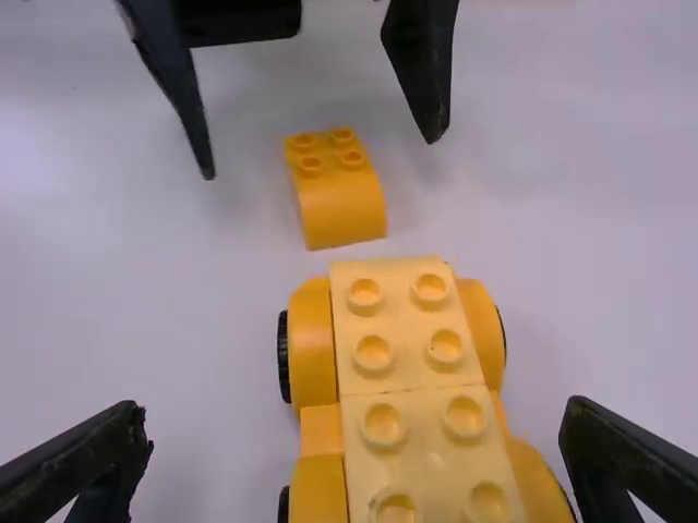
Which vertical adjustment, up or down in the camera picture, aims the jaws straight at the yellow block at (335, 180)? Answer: Up.
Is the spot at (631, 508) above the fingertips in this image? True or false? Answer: False.
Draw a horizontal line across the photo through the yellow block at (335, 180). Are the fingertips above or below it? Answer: Below.
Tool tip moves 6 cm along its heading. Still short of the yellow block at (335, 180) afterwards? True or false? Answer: True.
